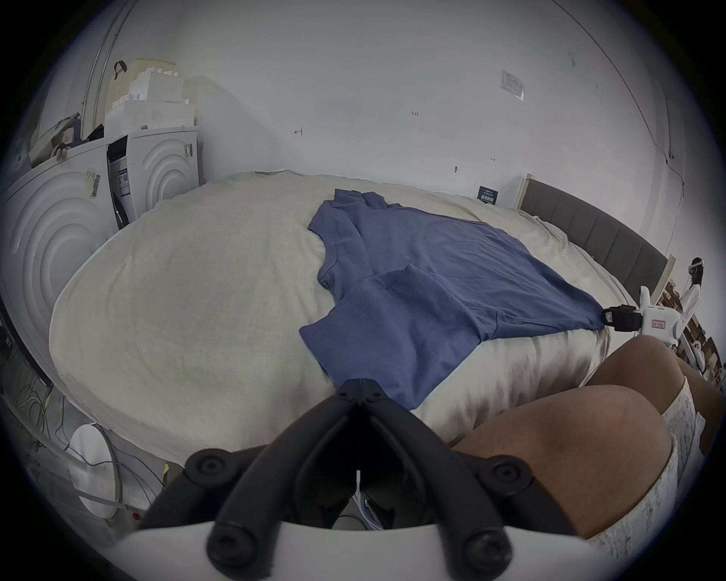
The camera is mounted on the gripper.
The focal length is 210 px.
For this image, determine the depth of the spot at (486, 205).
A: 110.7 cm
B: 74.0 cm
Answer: A
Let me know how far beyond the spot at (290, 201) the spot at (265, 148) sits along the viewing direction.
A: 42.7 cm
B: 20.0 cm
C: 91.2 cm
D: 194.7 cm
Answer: A
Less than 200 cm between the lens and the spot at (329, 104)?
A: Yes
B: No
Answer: A
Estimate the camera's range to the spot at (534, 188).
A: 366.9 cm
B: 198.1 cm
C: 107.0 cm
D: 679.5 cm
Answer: C
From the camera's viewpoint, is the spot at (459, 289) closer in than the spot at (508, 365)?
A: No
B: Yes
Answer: A
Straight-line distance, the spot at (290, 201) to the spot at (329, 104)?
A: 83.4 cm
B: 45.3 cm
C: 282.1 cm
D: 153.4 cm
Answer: A
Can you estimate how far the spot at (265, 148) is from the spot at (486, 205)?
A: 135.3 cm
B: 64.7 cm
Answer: A
